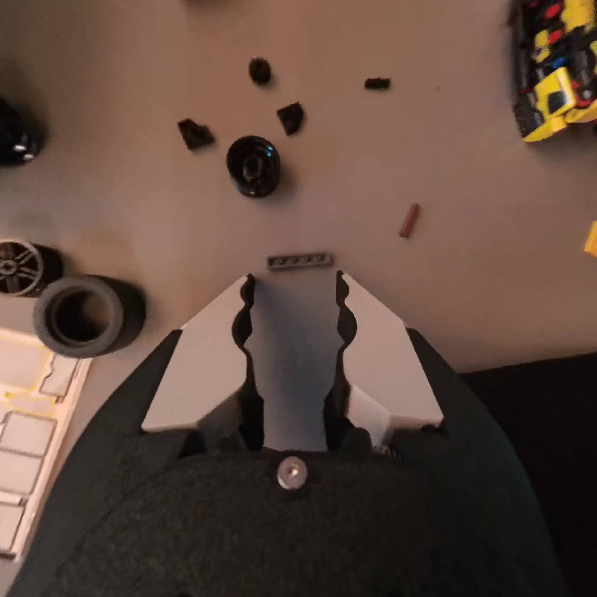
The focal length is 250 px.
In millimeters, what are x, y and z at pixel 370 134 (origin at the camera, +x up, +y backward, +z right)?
(110, -168, 48)

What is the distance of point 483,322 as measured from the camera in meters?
0.17

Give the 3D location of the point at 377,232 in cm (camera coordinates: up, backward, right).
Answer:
(4.4, -16.6, 5.2)

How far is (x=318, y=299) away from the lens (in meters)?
0.16

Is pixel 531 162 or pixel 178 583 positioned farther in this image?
pixel 531 162

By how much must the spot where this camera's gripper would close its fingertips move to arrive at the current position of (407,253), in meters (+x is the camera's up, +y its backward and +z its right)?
(0.016, -0.015, 0.073)

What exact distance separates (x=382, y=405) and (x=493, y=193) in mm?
188

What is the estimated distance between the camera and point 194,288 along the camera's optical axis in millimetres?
153

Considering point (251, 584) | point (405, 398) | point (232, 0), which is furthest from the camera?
point (232, 0)

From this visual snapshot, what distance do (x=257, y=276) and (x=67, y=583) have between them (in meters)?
0.13

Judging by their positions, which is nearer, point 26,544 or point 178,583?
point 178,583

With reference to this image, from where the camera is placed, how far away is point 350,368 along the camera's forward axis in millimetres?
77

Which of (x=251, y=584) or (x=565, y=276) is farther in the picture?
(x=565, y=276)

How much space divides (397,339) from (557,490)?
6.49 inches

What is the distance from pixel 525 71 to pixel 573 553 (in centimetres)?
29.9

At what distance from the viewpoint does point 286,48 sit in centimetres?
16.3

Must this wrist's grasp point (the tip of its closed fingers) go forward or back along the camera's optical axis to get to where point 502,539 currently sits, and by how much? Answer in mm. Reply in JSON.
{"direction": "back", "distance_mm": 109}

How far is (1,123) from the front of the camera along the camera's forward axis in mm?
125

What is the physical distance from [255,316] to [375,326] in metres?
0.08

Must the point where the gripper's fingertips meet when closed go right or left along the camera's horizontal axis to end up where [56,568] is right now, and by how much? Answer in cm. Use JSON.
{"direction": "left", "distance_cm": 4.0}

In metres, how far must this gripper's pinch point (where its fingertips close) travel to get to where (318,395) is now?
0.08

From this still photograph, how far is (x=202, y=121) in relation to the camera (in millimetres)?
156

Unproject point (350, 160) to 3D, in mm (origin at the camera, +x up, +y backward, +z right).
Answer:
(91, -166, 34)

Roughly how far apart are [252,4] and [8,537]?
0.34 meters

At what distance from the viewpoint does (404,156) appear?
0.17 meters

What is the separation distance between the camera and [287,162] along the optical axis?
0.529 feet

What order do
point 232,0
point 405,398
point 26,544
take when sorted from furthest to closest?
point 232,0 > point 26,544 > point 405,398
